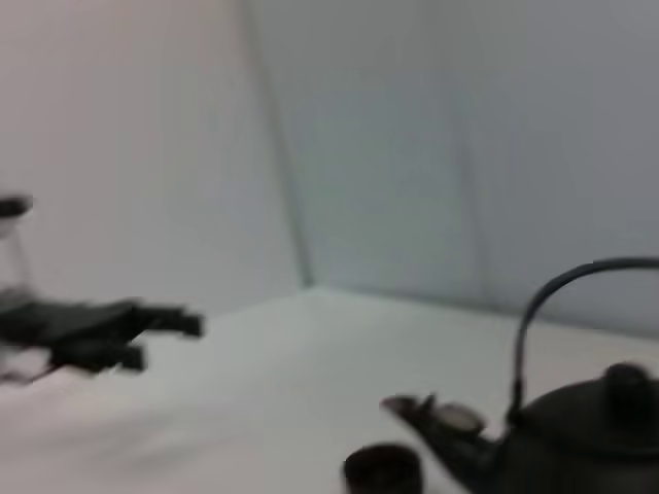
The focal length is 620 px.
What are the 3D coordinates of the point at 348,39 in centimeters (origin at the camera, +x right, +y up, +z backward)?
(1.5, 26.5, -79.5)

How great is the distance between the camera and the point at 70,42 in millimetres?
807

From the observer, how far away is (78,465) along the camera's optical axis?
527 millimetres

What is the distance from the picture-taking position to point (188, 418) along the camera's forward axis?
585mm

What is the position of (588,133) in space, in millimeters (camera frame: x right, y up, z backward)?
(233, 106, -581)

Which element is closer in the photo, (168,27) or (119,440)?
(119,440)

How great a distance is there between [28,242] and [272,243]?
345 millimetres

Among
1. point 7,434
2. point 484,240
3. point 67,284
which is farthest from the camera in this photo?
point 67,284

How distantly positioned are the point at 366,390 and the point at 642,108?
0.344 meters

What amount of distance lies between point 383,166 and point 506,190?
190 millimetres

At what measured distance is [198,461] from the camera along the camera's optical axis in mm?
496

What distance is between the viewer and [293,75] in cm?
89.8

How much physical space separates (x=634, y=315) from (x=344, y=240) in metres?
0.433

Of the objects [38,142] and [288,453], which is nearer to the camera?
[288,453]

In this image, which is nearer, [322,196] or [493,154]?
[493,154]

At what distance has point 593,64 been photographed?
1.829 ft

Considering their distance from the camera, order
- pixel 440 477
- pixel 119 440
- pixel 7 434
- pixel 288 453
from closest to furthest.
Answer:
1. pixel 440 477
2. pixel 288 453
3. pixel 119 440
4. pixel 7 434

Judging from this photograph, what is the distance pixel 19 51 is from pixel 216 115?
0.866ft

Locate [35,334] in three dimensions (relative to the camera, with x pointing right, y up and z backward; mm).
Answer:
(-244, -70, -511)

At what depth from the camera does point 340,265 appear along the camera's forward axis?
95.5cm

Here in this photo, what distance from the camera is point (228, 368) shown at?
70.5cm

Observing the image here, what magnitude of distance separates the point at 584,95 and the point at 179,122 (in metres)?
0.552

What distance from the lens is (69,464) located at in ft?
1.748
